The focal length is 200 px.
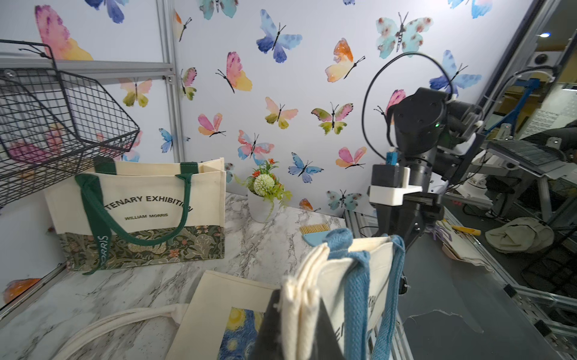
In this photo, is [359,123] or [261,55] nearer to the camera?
[261,55]

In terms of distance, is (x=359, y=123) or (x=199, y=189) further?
(x=359, y=123)

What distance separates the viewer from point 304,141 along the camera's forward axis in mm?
776

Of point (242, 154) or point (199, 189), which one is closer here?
point (199, 189)

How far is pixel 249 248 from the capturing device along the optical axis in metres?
0.62

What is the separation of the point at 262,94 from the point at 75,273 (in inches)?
26.59

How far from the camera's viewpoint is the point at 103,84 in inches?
19.42

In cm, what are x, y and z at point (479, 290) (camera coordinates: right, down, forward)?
(61.6, 32.9, 66.0)

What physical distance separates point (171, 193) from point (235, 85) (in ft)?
1.44

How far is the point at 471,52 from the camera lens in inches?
23.92

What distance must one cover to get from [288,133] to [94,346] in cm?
69.9

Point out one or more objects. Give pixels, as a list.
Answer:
- bag (352,281)

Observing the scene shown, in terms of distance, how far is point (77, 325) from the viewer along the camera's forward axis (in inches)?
15.10

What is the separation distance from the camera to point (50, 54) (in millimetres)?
346

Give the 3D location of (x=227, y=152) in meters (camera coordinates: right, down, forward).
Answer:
(-0.257, -0.118, 0.824)

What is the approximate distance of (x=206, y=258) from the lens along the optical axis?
1.810 feet

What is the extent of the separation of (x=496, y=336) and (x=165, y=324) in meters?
0.82

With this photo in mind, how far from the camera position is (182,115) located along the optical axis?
30.36 inches
